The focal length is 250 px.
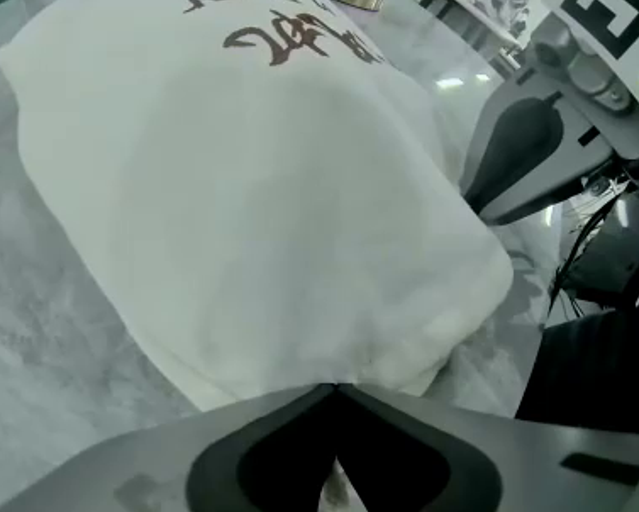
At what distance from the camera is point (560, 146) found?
10.5cm

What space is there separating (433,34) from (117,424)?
0.617 meters

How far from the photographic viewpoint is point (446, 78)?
284 millimetres

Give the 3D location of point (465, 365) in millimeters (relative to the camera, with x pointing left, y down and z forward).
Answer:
(-91, 68, 139)

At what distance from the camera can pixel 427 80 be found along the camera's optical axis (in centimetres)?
25.8

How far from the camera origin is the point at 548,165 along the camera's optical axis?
0.371 ft

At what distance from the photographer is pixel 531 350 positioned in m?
0.164

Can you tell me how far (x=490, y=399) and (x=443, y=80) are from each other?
358 mm

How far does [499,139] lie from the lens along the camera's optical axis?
0.145m

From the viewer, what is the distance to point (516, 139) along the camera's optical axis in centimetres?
14.1

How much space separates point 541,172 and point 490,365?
12.8 cm

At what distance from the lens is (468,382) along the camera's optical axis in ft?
0.448

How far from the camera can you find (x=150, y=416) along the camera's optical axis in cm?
8.8

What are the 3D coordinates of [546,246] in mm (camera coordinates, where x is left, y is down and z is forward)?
(-250, -11, 225)

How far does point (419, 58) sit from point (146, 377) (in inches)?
16.41

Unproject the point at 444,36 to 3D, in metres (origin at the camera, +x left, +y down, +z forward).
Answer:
(-0.244, -0.440, 0.387)

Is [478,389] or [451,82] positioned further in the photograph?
[451,82]

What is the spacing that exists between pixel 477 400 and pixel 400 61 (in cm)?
34.3
